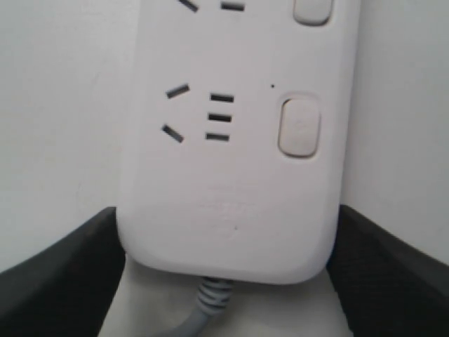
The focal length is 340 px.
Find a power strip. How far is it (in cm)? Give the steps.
Position in the image: (234, 154)
Endpoints: (130, 121), (345, 145)
Apparent span = √((345 - 130)² + (145 - 121)²) = 216 px
Actual span ≈ 6.7 cm
Distance = focal length · actual span / apparent span = 340 · 6.7 / 216 = 10.5 cm
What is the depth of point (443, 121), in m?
0.144
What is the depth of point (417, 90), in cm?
14.4
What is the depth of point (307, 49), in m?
0.108
